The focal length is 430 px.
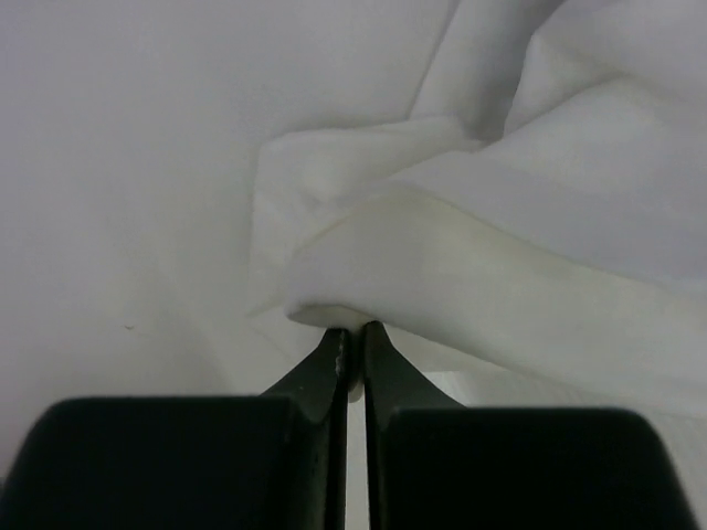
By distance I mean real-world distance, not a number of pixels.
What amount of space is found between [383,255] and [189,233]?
5.96 inches

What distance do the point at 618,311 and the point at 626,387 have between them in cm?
2.2

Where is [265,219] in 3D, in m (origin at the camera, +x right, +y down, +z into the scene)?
(-0.049, -0.025, 0.224)

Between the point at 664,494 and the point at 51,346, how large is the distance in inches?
13.97

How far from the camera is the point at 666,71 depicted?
5.06 inches

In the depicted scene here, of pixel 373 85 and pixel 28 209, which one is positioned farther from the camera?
pixel 28 209

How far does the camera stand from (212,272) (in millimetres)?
244

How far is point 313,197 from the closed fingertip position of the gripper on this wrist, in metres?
0.084

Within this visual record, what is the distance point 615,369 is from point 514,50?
0.133 meters

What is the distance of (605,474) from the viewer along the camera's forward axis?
31mm

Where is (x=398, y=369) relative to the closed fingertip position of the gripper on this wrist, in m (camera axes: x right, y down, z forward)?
(0.010, 0.004, -0.054)

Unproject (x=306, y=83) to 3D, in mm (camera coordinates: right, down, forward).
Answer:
(-26, -89, 209)

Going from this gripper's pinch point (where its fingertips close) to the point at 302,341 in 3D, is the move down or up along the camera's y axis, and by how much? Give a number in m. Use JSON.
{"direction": "down", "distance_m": 0.021}

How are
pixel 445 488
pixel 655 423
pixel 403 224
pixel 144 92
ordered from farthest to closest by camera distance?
pixel 144 92 > pixel 655 423 > pixel 403 224 > pixel 445 488

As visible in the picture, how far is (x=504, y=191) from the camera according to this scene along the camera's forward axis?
0.424 ft

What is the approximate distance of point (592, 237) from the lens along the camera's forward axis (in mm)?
121

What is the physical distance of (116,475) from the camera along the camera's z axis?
0.103 ft

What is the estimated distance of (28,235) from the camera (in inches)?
11.15

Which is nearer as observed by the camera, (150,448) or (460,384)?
(150,448)

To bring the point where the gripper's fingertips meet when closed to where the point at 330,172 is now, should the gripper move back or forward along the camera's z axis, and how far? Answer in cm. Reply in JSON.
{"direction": "forward", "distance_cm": 5.8}

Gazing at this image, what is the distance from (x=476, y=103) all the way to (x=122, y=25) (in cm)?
19.7

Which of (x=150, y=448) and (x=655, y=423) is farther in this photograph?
(x=655, y=423)

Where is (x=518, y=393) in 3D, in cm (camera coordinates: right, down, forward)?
(7.5, 6.0, 20.4)

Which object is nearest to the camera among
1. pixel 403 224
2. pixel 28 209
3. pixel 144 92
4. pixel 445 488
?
pixel 445 488

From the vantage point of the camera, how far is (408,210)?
0.445 ft

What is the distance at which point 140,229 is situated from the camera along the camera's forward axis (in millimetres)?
254

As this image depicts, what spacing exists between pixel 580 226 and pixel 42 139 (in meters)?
0.304
